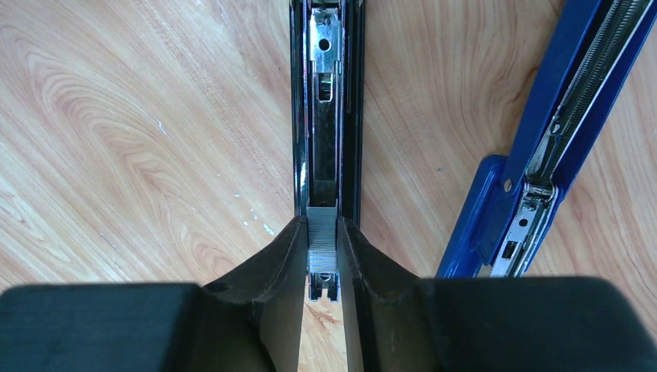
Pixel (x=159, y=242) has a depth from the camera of 20.3 cm.
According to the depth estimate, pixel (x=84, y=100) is 16.7 cm from the camera.
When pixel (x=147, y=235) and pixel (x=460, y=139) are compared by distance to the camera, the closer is pixel (x=460, y=139).
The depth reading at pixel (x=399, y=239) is 19.1 cm.
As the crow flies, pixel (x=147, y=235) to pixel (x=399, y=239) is 15.1 cm.
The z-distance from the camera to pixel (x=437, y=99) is 15.6 cm.
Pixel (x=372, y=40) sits 14.7 cm from the camera.
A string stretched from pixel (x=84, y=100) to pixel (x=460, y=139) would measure 19.1 cm.
